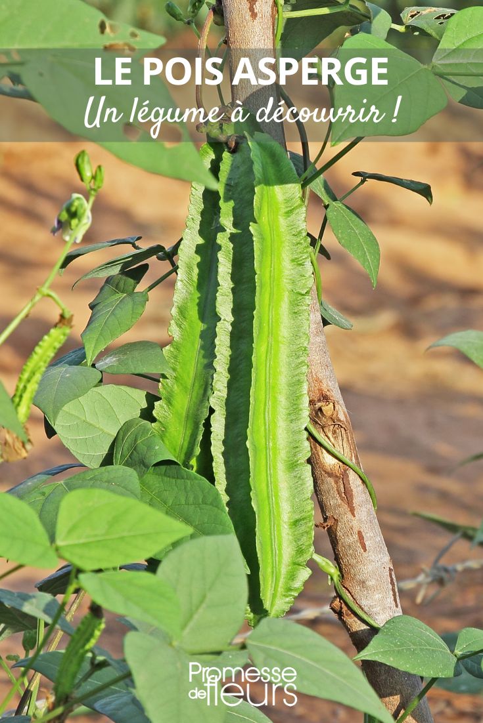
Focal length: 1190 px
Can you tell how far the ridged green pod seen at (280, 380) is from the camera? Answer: ~50 cm
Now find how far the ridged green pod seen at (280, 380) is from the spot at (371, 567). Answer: ~11 cm
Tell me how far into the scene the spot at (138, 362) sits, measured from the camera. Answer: ~52 cm
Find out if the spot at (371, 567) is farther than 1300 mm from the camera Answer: nope
